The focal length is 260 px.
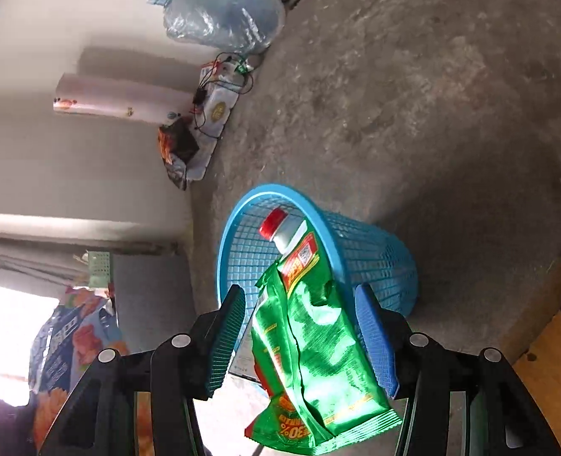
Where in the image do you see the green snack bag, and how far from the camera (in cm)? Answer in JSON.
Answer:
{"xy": [315, 364], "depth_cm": 15.8}

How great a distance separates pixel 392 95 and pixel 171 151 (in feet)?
2.72

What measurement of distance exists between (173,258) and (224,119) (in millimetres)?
744

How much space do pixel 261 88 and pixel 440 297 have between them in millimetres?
775

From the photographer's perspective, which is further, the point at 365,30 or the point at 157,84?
the point at 157,84

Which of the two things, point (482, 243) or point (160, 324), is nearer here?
point (482, 243)

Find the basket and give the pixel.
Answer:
(378, 262)

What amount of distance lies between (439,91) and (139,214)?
4.118 ft

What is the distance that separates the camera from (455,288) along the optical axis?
0.29 meters

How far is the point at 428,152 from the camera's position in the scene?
329mm

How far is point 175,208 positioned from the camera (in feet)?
4.10

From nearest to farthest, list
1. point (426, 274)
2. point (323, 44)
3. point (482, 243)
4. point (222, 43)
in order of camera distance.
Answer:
point (482, 243) < point (426, 274) < point (323, 44) < point (222, 43)

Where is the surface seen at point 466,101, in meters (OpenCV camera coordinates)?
(0.264, -0.186, 0.269)

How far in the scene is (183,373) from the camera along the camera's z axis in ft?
0.23

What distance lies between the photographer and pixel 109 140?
1126 millimetres

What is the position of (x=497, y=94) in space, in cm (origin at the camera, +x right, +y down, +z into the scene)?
(29.4, -18.8, 22.6)

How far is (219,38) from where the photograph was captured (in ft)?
2.33

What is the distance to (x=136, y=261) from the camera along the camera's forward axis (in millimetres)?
1146

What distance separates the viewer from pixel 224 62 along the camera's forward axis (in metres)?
0.84
